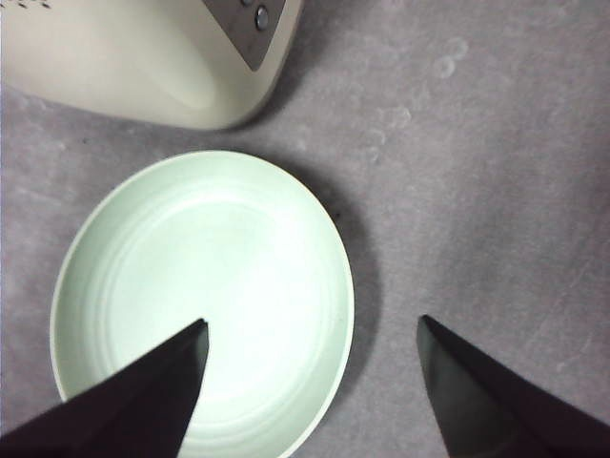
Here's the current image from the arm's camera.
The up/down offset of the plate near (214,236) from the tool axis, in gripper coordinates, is 4 centimeters down.
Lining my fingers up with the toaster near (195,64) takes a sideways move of 6 centimeters left.
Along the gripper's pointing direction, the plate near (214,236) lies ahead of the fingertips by 17 centimeters.
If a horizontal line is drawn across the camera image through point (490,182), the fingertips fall below it.
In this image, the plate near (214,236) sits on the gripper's left.
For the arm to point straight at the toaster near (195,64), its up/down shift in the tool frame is 7 centimeters up.
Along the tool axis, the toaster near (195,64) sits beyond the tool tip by 14 centimeters.
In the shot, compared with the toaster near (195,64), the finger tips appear lower.
